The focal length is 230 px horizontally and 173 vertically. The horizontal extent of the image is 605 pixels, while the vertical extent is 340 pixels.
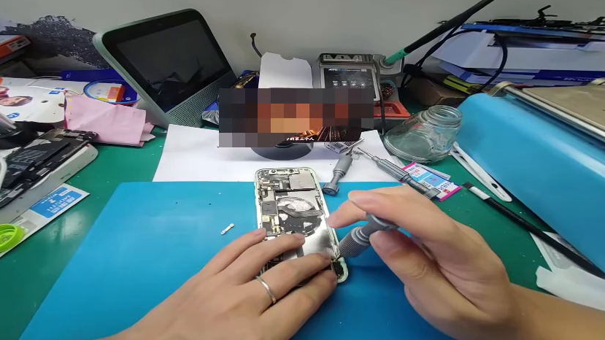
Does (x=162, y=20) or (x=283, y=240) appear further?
(x=162, y=20)

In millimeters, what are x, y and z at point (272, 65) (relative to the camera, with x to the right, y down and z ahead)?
(-45, -210, 323)

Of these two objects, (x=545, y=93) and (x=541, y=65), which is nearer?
(x=545, y=93)

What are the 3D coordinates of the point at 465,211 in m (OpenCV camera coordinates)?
(0.169, 0.055, 0.282)

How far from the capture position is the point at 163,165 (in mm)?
261

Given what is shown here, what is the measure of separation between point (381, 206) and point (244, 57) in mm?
416

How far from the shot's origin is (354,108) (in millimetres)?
289

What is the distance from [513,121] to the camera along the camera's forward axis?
283mm

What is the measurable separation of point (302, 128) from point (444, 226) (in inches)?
7.69

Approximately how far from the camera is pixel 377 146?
1.110 feet

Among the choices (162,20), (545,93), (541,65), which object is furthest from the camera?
(541,65)

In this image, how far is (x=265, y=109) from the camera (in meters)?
0.269

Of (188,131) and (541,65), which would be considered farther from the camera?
(541,65)

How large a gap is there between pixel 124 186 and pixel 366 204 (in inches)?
10.07

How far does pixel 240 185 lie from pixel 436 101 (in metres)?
0.364

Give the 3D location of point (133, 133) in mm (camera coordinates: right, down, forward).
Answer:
(-220, -63, 265)

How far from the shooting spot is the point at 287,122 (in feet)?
0.899

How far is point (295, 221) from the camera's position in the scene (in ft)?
0.783

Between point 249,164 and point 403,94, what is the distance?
15.77 inches

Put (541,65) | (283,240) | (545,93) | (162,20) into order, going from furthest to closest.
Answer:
(541,65) → (545,93) → (162,20) → (283,240)

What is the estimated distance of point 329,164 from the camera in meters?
0.304

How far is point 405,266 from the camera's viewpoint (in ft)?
0.477

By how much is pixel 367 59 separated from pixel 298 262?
324mm
